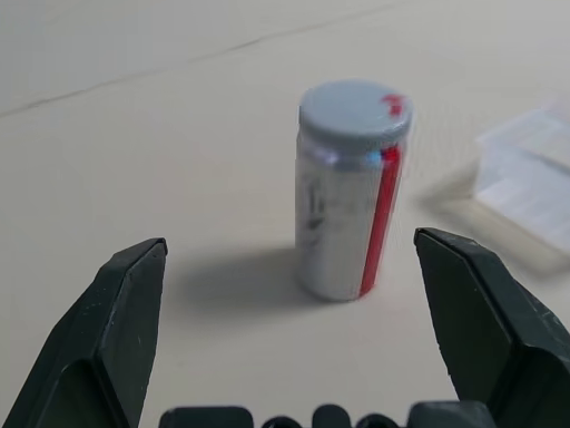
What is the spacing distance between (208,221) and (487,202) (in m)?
0.203

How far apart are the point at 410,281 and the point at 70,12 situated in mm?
558

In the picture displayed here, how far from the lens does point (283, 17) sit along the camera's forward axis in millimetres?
578

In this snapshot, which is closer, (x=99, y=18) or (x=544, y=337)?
(x=544, y=337)

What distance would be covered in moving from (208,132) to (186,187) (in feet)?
0.253

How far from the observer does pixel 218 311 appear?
0.817 feet

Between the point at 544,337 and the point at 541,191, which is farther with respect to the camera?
the point at 541,191

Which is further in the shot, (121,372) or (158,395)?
(158,395)

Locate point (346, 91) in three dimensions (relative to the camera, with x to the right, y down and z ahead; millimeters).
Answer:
(28, -55, 205)

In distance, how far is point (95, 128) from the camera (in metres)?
0.378

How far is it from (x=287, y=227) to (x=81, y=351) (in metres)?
0.230

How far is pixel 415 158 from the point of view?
1.215ft

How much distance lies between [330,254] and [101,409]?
0.157 metres

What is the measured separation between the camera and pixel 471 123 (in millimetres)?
412

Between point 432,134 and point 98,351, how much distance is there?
37.3cm

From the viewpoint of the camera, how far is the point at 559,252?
0.976 ft

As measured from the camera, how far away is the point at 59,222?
0.290 m

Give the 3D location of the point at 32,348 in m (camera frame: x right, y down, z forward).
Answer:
(-0.133, 0.071, 0.222)

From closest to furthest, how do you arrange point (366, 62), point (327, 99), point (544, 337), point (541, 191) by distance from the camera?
1. point (544, 337)
2. point (327, 99)
3. point (541, 191)
4. point (366, 62)

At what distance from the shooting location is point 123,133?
37.4 cm

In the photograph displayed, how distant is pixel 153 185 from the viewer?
32.5cm

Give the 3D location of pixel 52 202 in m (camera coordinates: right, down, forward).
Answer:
(-0.165, -0.008, 0.304)

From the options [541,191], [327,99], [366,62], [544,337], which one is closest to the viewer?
[544,337]
